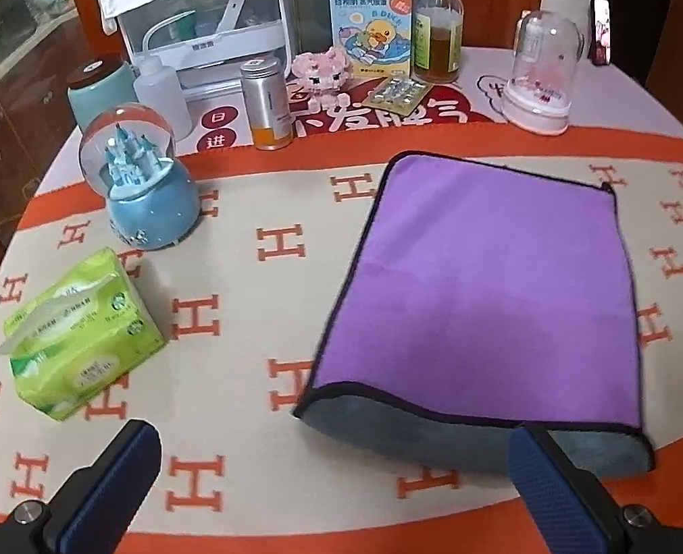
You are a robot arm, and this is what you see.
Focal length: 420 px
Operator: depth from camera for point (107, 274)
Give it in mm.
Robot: ~321 mm
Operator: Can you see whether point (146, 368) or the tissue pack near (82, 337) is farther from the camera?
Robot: point (146, 368)
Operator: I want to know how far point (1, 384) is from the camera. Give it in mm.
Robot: ~324 mm
